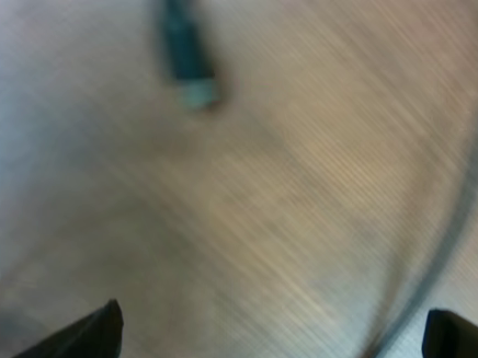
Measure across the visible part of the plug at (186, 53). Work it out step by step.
Real span ~ 1.5 cm
Opposite edges: (168, 59), (203, 48)
Span in the image = sqrt((203 - 168)**2 + (59 - 48)**2) = 37 px
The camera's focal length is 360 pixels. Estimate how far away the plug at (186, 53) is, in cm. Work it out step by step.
Distance = focal length * real span / span in the image = 360 * 1.5 / 37 = 14.6 cm
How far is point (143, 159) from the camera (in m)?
0.15
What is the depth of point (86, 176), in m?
0.15
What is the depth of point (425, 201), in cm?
16.7
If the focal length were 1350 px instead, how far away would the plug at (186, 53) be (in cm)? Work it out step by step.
Distance = focal length * real span / span in the image = 1350 * 1.5 / 37 = 54.7 cm
